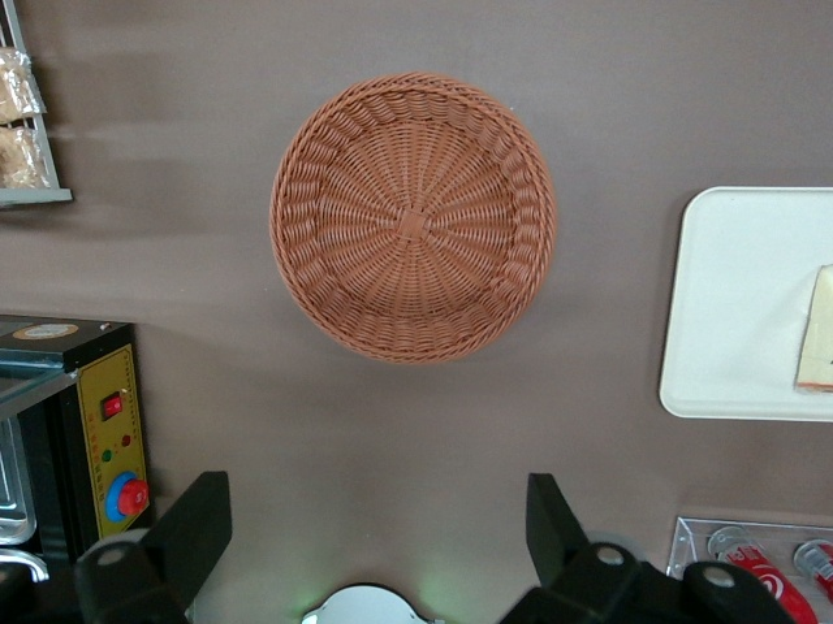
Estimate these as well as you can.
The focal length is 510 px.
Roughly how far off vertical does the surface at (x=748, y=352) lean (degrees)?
90 deg

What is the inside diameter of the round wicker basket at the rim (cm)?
27.5 cm

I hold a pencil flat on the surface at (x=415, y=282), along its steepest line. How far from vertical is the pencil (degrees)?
89 deg

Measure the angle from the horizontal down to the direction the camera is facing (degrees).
75 deg

